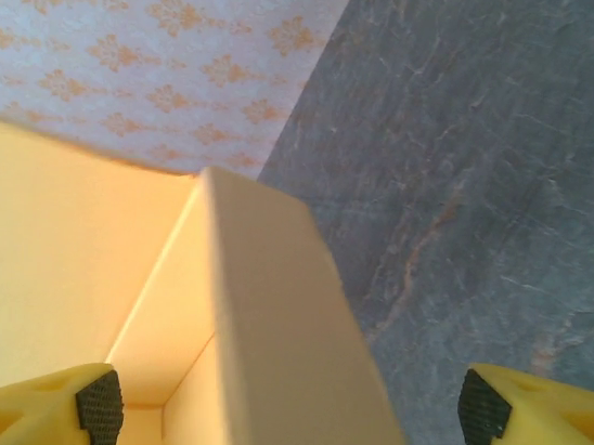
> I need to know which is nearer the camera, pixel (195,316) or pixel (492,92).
pixel (195,316)
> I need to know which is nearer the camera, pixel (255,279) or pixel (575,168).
pixel (255,279)
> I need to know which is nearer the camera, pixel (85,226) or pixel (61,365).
pixel (85,226)
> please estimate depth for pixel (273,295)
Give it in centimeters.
10.7
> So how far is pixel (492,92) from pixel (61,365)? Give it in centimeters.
25.2
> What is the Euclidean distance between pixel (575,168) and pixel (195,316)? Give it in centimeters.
17.5
